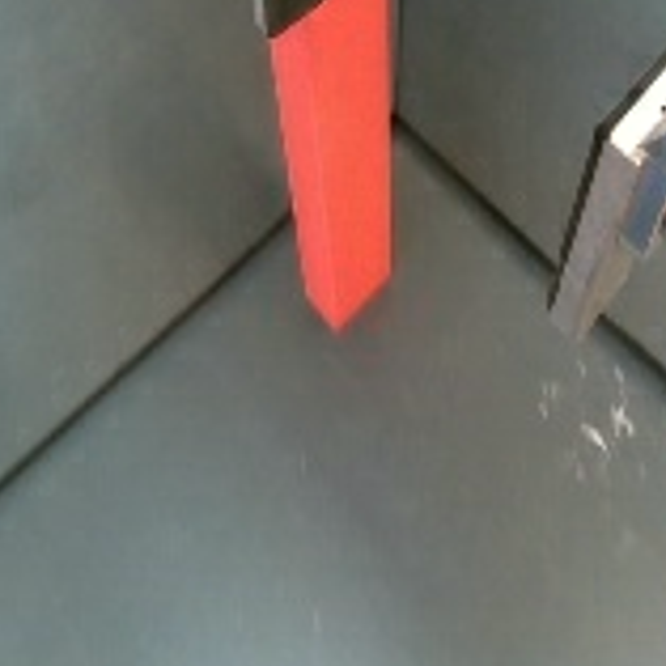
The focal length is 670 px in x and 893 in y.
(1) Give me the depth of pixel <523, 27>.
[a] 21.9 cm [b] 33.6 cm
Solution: [b]
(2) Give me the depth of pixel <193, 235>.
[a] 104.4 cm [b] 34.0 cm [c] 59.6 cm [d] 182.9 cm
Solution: [b]
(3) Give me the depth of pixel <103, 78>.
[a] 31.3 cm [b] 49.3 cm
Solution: [a]
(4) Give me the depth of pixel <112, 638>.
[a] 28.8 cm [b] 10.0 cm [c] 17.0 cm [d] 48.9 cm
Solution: [a]
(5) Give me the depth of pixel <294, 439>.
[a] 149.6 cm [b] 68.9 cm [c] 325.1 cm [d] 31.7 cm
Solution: [d]
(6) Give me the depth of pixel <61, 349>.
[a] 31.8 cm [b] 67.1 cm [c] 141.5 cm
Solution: [a]
